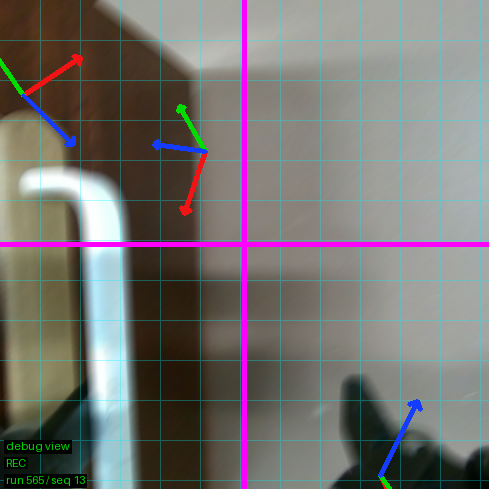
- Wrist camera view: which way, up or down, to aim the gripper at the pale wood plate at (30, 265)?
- Up.
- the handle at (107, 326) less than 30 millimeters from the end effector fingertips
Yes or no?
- No.
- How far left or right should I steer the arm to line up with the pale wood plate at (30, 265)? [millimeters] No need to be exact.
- Left by 66 millimeters.
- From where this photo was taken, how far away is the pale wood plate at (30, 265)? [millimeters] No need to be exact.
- 136 millimeters.
